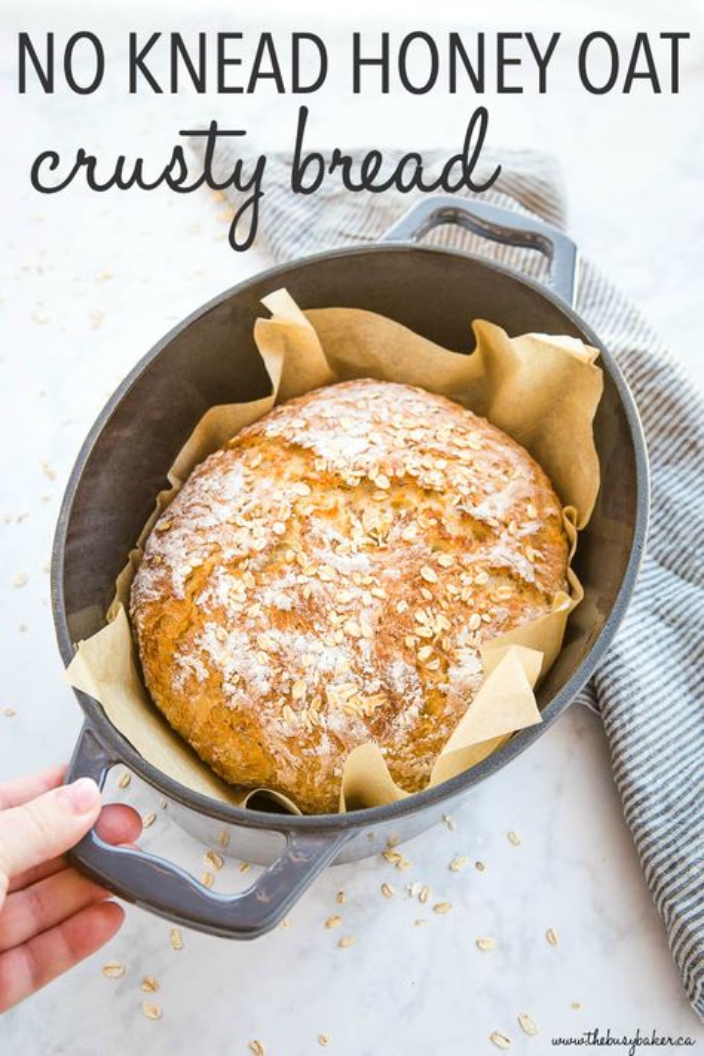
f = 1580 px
Which one is less deep in the scene, the dutch oven handle at (181,885) or the parchment paper liner? The dutch oven handle.
Give me the range from the camera to the round bread loaf. A rough figure will do. Around 71 centimeters.
Work out how far the dutch oven handle at (181,885) is from the parchment paper liner at (481,383). A rough figure will do. Around 31 centimeters.
check: width of the parchment paper liner < 12 centimeters? Return a boolean. False
To pick up the round bread loaf, how wide is it across? A rough figure will do. Around 20 centimeters.
